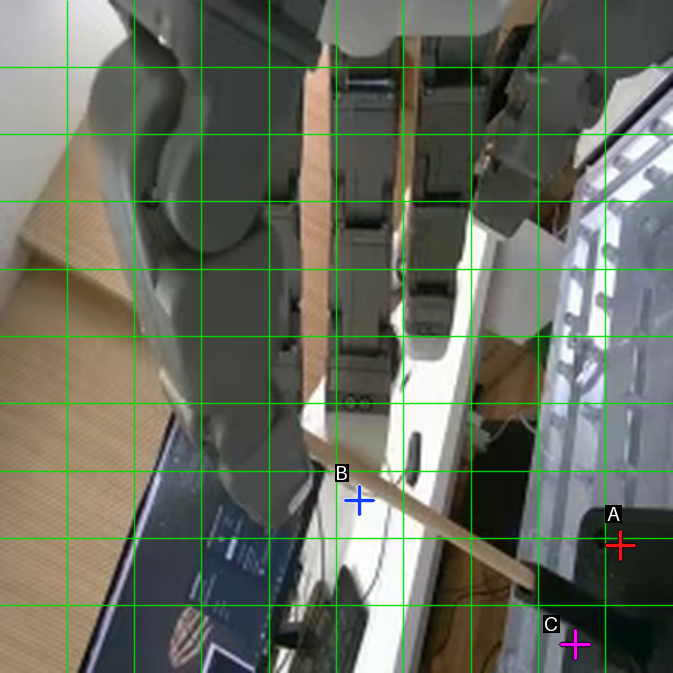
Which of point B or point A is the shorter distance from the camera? point A
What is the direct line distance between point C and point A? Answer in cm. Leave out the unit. 3.6
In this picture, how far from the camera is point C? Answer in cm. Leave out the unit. 16.5
